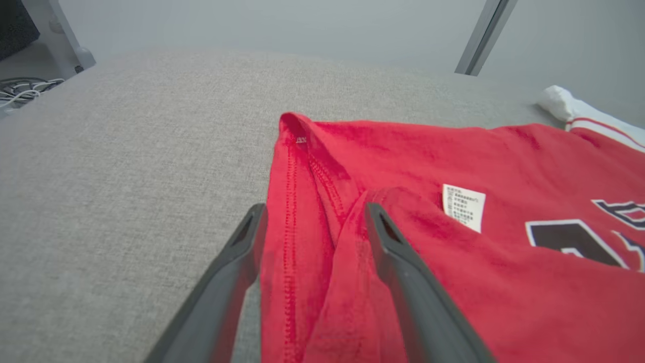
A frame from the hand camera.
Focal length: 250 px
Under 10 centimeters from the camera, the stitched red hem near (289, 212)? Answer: no
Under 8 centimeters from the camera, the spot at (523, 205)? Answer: no
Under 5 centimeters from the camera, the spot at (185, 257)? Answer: no
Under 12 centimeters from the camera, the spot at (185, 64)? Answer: no
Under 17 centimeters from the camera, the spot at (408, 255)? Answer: yes
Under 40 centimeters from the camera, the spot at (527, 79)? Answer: no
